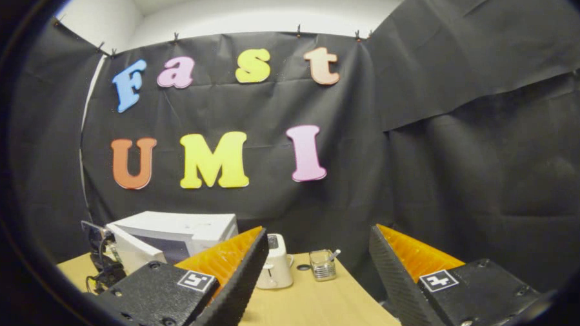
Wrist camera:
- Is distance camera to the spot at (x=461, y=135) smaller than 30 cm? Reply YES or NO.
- NO
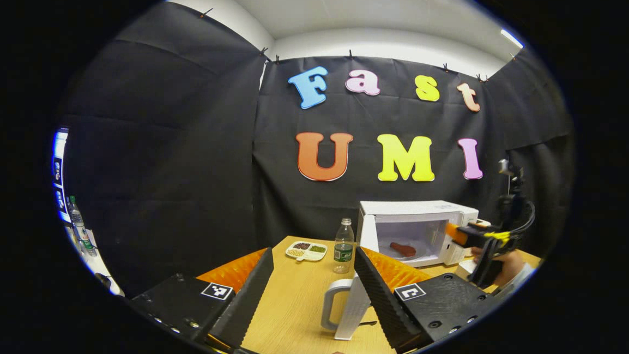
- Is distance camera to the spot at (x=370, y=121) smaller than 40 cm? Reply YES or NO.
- NO
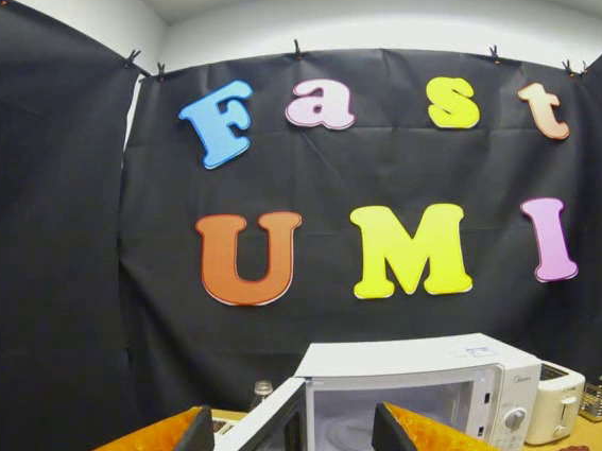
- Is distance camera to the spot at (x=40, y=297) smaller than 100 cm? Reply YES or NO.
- YES
